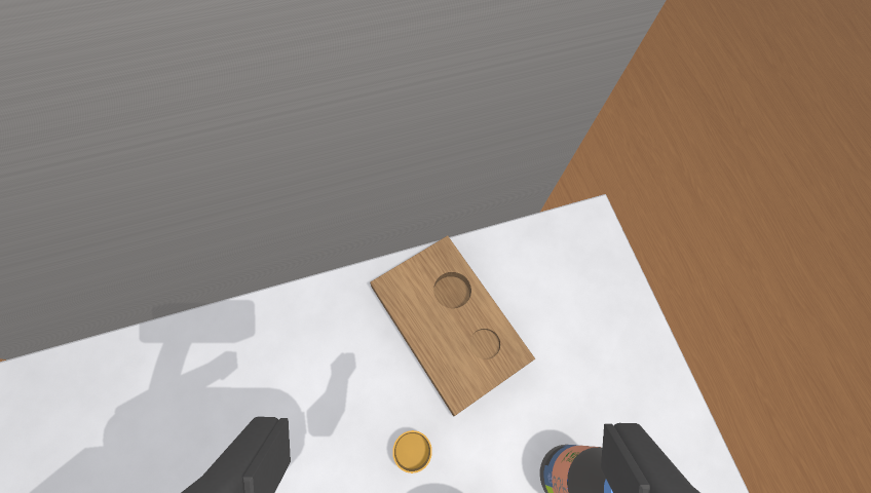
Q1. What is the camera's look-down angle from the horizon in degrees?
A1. 69

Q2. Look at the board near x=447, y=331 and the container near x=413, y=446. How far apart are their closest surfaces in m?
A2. 0.031

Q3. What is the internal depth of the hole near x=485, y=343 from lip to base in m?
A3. 0.006

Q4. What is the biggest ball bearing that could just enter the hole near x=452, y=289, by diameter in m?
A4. 0.038

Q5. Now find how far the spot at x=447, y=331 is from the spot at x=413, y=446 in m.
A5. 0.108

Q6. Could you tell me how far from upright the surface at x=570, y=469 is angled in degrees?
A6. 1

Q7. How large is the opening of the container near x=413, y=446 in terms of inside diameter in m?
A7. 0.032

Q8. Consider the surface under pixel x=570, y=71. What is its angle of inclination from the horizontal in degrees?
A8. 90

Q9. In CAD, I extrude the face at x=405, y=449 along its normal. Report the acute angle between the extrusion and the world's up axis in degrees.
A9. 0

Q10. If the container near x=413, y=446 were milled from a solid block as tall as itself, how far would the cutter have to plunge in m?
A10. 0.017

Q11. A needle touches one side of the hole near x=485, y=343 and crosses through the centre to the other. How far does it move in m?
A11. 0.030

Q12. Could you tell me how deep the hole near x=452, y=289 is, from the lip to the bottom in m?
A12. 0.016

